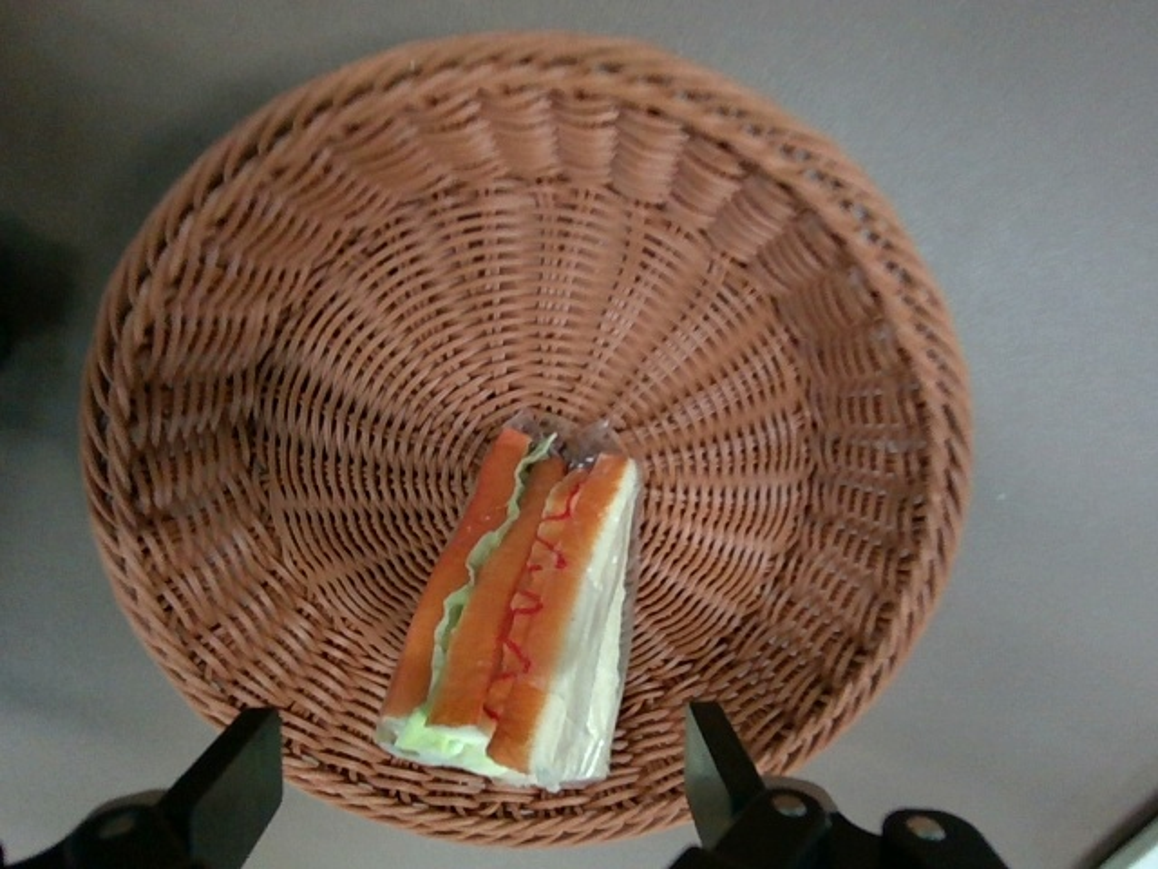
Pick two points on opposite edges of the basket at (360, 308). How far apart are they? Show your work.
Physical span ≈ 28.4 cm
Edges: (82, 440), (970, 440)
Span in the image = 970 - 82 = 888 px
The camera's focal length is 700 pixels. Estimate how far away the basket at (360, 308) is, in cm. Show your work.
Depth = focal length · physical span / span in the image = 700 · 28.4 / 888 = 22.4 cm
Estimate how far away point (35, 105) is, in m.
0.230
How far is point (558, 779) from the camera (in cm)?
18.8
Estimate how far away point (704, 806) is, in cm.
13.3
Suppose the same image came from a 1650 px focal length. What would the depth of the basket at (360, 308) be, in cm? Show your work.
Depth = focal length · physical span / span in the image = 1650 · 28.4 / 888 = 52.8 cm
